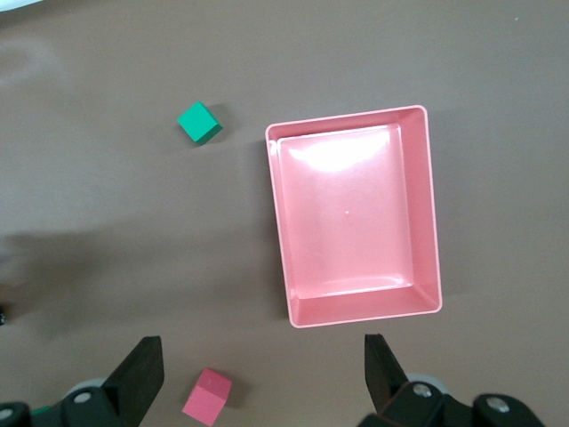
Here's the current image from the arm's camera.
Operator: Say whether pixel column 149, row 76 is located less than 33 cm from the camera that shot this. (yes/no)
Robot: no
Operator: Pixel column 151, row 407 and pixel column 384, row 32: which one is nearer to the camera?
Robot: pixel column 384, row 32
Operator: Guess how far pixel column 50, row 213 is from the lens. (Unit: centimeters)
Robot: 64.2
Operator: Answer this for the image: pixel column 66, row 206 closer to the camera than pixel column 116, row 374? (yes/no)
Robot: no
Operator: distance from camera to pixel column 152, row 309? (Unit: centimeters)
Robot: 65.9
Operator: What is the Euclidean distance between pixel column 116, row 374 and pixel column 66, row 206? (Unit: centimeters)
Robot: 63.6
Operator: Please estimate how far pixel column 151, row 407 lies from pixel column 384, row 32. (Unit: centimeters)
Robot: 83.3
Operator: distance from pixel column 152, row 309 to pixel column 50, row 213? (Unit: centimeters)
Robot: 26.4
